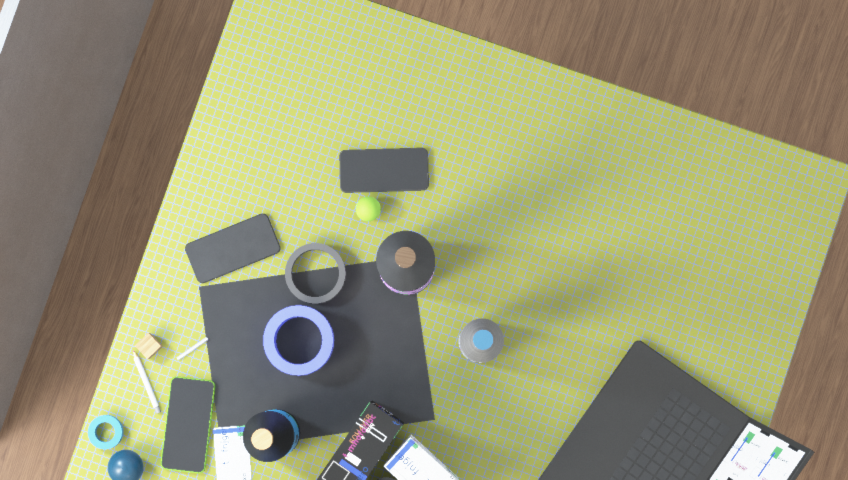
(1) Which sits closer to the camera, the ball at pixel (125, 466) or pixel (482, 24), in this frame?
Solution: The ball at pixel (125, 466).
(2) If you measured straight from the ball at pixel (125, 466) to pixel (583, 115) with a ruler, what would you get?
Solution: 0.91 m.
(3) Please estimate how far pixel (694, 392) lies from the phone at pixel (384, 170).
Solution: 0.61 m.
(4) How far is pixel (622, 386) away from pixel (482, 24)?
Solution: 1.09 m.
